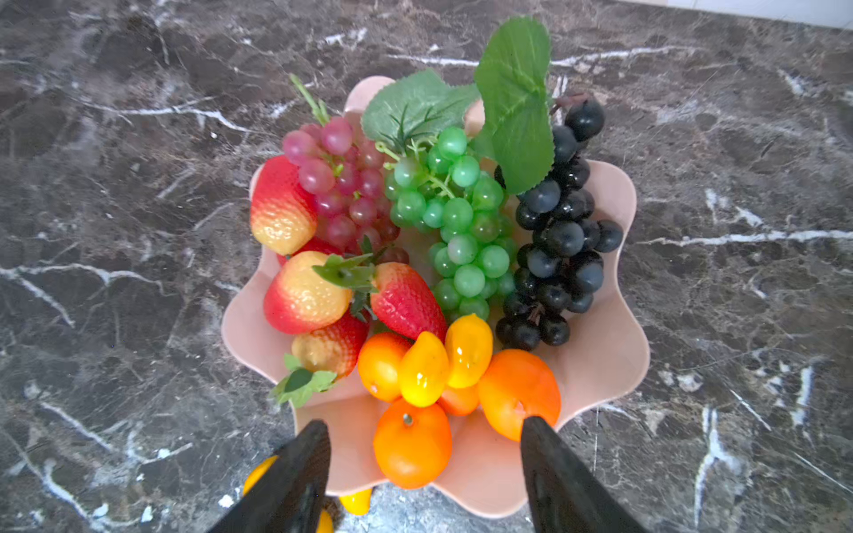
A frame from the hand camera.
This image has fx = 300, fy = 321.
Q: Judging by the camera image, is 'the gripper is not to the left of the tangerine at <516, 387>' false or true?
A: False
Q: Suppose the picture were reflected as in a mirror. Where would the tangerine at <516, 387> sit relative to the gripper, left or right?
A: Left
